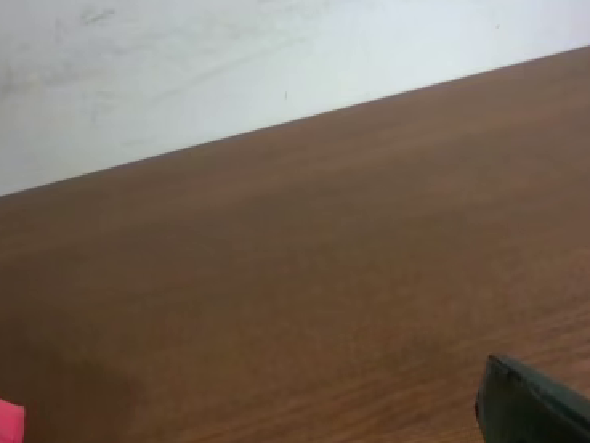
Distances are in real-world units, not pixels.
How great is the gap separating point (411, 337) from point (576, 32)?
0.54 meters

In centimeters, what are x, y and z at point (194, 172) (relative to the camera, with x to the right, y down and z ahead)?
(-10.9, -5.3, 55.4)

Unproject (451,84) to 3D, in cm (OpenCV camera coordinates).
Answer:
(18.5, -16.5, 64.6)

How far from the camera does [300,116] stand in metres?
0.64

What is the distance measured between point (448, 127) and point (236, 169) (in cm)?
22.1

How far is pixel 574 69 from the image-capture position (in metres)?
0.62

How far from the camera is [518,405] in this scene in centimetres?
8.9

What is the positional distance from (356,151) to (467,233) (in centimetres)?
17.1

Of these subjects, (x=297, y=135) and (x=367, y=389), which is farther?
(x=297, y=135)

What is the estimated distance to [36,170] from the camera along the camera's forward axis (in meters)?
0.58

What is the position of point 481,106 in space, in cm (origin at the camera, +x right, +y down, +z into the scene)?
(19.8, -12.4, 58.1)

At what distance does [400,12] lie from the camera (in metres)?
0.60

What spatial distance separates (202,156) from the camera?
0.59 meters

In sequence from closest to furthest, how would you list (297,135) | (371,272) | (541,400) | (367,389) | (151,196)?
(541,400) < (367,389) < (371,272) < (151,196) < (297,135)

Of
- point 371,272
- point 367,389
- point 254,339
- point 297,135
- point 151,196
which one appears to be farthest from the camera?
point 297,135

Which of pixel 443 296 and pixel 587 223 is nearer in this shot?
pixel 443 296

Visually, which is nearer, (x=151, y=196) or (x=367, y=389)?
(x=367, y=389)

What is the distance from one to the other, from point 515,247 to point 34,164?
0.51 meters

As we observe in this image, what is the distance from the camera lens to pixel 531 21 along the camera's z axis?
649 mm

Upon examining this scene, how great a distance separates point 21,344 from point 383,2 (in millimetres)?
504

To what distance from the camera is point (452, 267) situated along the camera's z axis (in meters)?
0.37

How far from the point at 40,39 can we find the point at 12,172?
16.2 cm

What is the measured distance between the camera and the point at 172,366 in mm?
329
